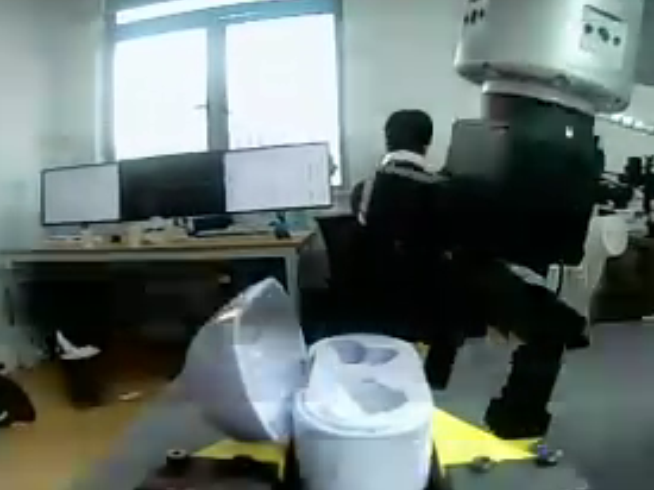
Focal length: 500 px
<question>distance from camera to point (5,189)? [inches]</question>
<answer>96.1 in</answer>
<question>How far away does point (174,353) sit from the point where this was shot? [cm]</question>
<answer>280.1 cm</answer>
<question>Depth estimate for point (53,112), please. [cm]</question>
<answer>283.1 cm</answer>
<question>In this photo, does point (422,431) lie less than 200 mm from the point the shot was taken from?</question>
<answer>yes</answer>
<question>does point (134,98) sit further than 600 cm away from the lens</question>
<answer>no</answer>
